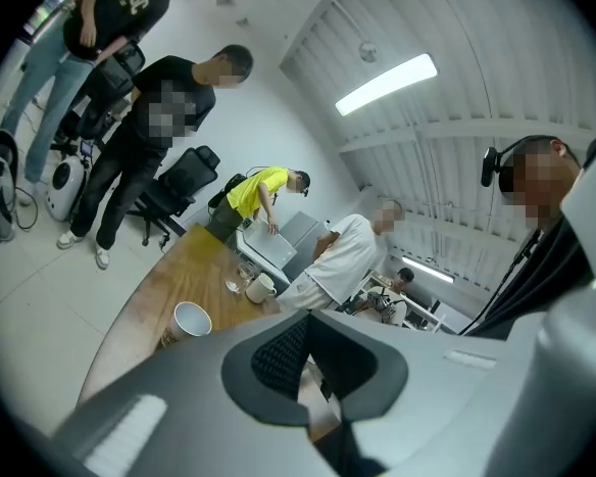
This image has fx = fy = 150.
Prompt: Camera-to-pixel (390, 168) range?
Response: approximately 1.97 metres

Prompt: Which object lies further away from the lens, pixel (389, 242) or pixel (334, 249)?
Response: pixel (389, 242)

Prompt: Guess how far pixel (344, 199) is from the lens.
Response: approximately 2.63 metres

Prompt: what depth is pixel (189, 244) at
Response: approximately 0.57 metres

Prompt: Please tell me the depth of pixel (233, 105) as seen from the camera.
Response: approximately 1.52 metres

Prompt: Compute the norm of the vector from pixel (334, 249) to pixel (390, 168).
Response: approximately 1.83 metres

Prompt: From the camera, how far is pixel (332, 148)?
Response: approximately 2.24 metres

